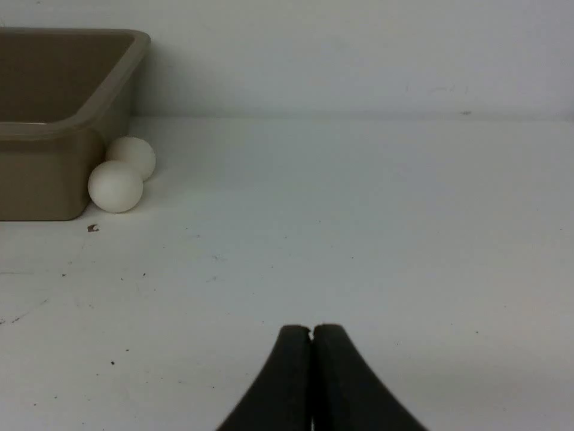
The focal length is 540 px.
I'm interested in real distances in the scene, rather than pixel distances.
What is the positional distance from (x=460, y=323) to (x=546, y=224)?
145 millimetres

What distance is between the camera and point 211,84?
57.6cm

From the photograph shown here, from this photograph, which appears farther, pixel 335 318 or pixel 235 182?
pixel 235 182

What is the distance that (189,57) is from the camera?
55.9 centimetres

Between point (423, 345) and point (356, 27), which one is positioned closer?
point (423, 345)

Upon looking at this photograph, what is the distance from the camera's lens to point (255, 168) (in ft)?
1.63

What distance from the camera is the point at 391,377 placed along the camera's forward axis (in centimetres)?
30.2

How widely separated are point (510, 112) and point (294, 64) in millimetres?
244

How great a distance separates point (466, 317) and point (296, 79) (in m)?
0.33

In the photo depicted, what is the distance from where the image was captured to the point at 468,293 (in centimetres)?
36.0

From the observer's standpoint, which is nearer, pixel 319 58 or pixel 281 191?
pixel 281 191

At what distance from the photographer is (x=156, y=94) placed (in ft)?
1.91

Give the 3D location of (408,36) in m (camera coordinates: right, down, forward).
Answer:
(0.122, -0.179, 0.546)

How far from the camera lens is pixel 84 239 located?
1.324 ft

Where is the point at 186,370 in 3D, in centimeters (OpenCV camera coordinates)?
(-5.7, 8.7, 30.5)

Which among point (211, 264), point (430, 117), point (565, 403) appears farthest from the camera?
point (430, 117)

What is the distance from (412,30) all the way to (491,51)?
3.37 inches

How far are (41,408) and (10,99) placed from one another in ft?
1.23

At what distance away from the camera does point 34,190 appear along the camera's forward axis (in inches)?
15.65

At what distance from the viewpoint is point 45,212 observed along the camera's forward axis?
1.360 ft

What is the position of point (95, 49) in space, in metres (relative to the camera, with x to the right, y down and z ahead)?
(-0.183, -0.158, 0.526)

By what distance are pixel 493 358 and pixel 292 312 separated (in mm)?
123

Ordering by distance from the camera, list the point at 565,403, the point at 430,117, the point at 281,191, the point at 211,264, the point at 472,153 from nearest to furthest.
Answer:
the point at 565,403
the point at 211,264
the point at 281,191
the point at 472,153
the point at 430,117
